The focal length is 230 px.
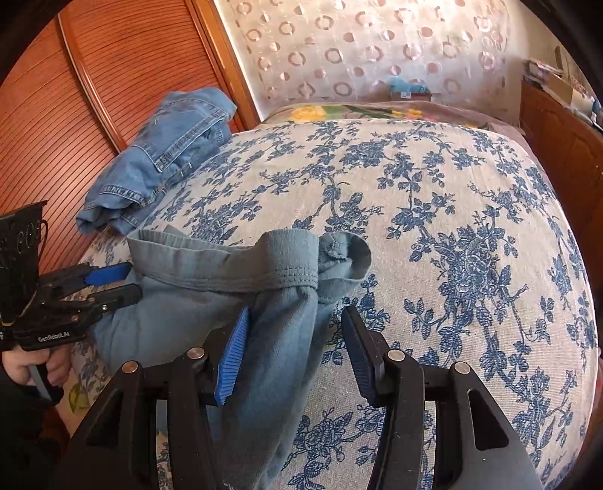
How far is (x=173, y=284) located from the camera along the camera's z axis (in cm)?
15.7

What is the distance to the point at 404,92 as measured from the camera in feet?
4.288

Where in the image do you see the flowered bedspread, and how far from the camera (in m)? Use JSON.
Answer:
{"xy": [433, 211], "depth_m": 0.161}

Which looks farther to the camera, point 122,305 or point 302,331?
point 122,305

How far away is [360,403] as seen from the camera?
0.097m

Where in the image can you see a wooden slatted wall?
(94,94)

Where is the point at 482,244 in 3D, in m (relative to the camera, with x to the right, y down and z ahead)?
(0.136, -0.004, 0.129)

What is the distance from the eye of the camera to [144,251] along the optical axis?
0.561 feet

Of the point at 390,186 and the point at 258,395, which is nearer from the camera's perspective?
the point at 258,395

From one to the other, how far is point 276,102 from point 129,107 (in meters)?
1.653

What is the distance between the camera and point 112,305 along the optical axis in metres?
0.148

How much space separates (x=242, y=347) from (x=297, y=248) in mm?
54

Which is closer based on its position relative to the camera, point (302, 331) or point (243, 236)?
point (302, 331)

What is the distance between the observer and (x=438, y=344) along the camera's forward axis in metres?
0.103

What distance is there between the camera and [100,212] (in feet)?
0.757

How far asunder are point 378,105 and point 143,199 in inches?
48.32

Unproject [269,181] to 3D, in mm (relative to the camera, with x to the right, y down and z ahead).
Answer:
(-29, -77, 251)

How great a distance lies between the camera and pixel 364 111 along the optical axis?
100.8 centimetres

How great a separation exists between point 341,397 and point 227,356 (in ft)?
0.217
